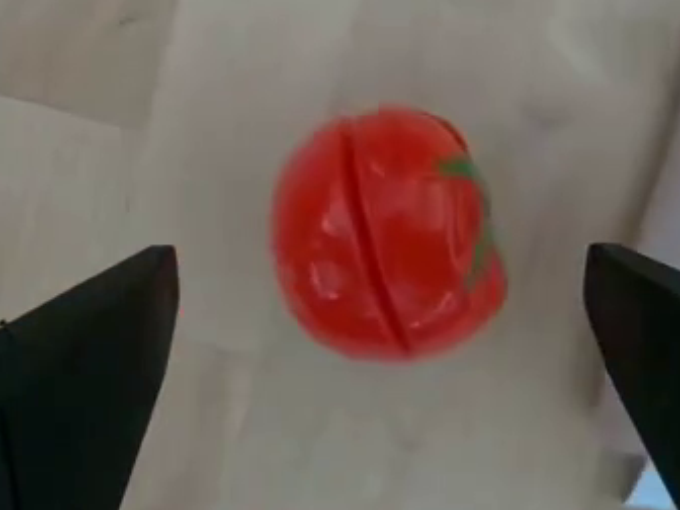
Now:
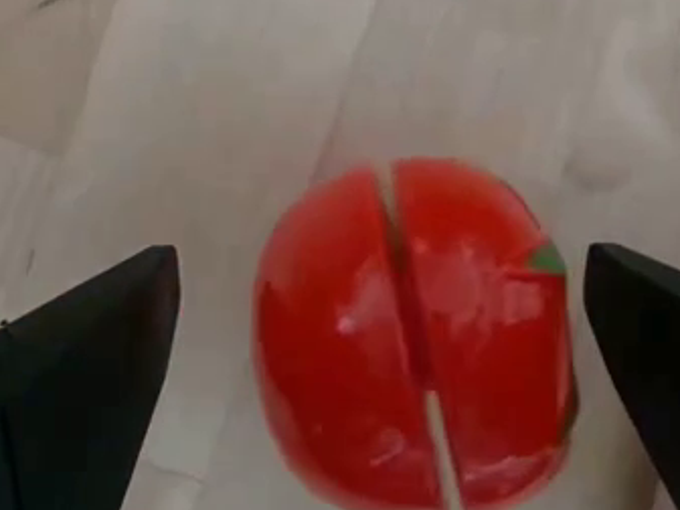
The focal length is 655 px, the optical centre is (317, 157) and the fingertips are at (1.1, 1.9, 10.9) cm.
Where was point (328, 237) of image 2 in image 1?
[309, 175]
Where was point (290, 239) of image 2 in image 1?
[287, 178]
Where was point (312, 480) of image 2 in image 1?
[319, 336]
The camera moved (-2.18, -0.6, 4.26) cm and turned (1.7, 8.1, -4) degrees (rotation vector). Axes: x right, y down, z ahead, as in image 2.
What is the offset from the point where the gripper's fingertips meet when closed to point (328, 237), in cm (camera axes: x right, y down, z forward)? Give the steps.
Same point in image 1: (309, 175)
Lens distortion: small
With the camera's turn undone = (309, 175) rotated by (-1.7, -8.1, 4) degrees = (214, 191)
Parallax in x = 214 − 328 = -114 px
Pixels from centre = 214 − 317 = -103 px
Depth = (focal length × move right − pixels from centre × move ahead) / parallax = (655 × (-2.18) − (-103) × 4.26) / (-114) = (-1427.9 − (-438.78)) / (-114) = -989.12 / (-114) = 8.7 cm
Right of the camera = (x − centre x) × depth / focal length = (328 − 317) × 8.7 / 655 = 0.1 cm
Down from the camera = (y − centre y) × depth / focal length = (237 − 157) × 8.7 / 655 = 1.1 cm
From the fingertips = (right, down, depth) − fingertips = (0.1, 1.1, 8.7) − (1.1, 1.9, 10.9) = (-1.0, -0.8, -2.2) cm
Would closing now pinch that exact spot? maybe
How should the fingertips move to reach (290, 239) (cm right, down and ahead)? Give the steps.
Same point in image 1: (287, 178)
Lens distortion: small
With the camera's turn undone = (287, 178) rotated by (-1.7, -8.1, 4) degrees = (191, 193)
Parallax in x = 191 − 290 = -99 px
Pixels from centre = 191 − 317 = -126 px
Depth = (focal length × move right − pixels from centre × move ahead) / parallax = (655 × (-2.18) − (-126) × 4.26) / (-99) = (-1427.9 − (-536.76)) / (-99) = -891.14 / (-99) = 9.0 cm
Right of the camera = (x − centre x) × depth / focal length = (290 − 317) × 9.0 / 655 = -0.4 cm
Down from the camera = (y − centre y) × depth / focal length = (239 − 157) × 9.0 / 655 = 1.1 cm
From the fingertips = (right, down, depth) − fingertips = (-0.4, 1.1, 9.0) − (1.1, 1.9, 10.9) = (-1.5, -0.8, -1.9) cm
Would closing now pinch that exact spot? maybe
